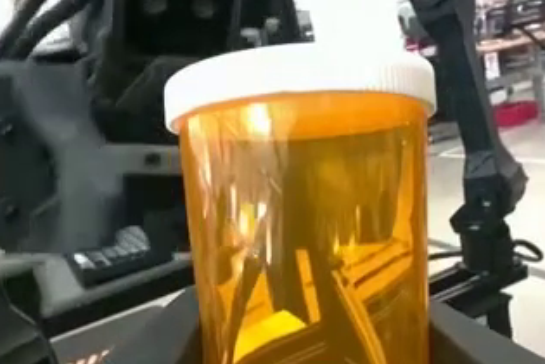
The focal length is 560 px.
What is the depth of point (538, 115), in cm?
517.8
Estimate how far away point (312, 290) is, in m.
0.080
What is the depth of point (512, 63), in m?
5.125
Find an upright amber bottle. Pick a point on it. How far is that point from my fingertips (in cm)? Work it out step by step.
Where the fingertips would meet: at (311, 314), depth ≈ 11.0 cm
Upright amber bottle: at (305, 281), depth ≈ 8.0 cm
Forward = object depth - fingertip depth = 8.0 - 11.0 = -3.0 cm
Right of the fingertips ≈ -0.4 cm
Down from the fingertips ≈ -1.0 cm
Distance = √(forward² + right² + down²) = √((-3.0)² + (-0.4)² + (-1.0)²) = 3.2 cm
